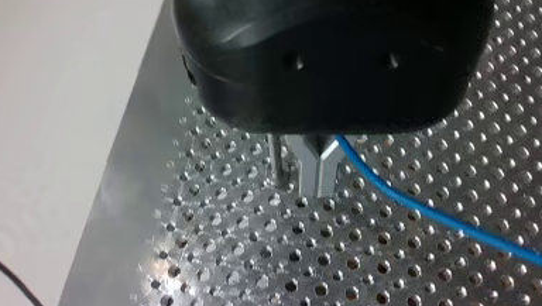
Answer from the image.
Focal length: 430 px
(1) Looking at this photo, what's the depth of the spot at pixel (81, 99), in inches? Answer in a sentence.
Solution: The camera depth at the spot at pixel (81, 99) is 14.6 in.
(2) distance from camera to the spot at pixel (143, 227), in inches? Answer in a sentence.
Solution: From the lens, the spot at pixel (143, 227) is about 12.2 in away.
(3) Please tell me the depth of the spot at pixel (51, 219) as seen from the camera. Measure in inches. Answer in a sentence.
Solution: Judging by eye, the spot at pixel (51, 219) is 12.7 in from the camera.
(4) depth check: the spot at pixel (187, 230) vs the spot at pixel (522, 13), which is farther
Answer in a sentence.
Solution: Between the spot at pixel (187, 230) and the spot at pixel (522, 13), the object deeper in the scene is the spot at pixel (522, 13).
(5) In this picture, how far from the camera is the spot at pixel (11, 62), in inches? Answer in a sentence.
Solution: Seen from the camera, the spot at pixel (11, 62) lies at a depth of 15.6 in.
